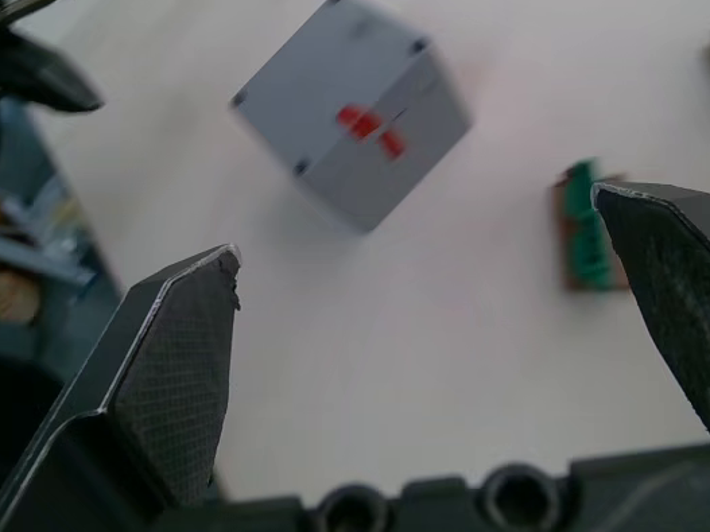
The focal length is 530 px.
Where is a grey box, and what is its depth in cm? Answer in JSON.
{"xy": [353, 73], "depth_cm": 21.1}
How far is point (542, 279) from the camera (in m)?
0.196
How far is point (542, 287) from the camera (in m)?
0.195
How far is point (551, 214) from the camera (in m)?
0.207
